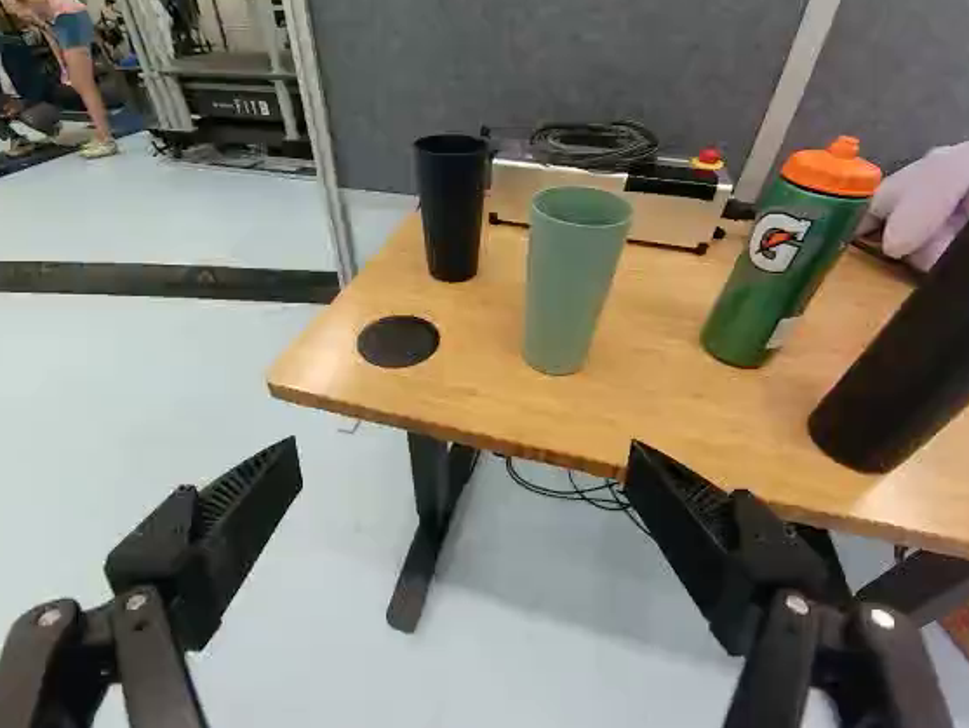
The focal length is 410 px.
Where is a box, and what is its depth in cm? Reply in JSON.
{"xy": [508, 188], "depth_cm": 66.6}
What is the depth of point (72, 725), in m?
0.090
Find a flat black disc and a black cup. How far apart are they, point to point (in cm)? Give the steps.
Flat black disc: at (399, 343), depth ≈ 46.7 cm
Black cup: at (454, 208), depth ≈ 49.3 cm
Offset across the image ≈ 17.4 cm
Depth offset = 49.3 − 46.7 = 2.6 cm
Distance = √(offset across the image² + depth offset²) = √(17.4² + 2.6²) = 17.6 cm
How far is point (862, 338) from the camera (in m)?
0.485
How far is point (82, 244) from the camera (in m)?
2.147
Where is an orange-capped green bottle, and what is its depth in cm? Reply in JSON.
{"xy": [787, 270], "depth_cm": 36.7}
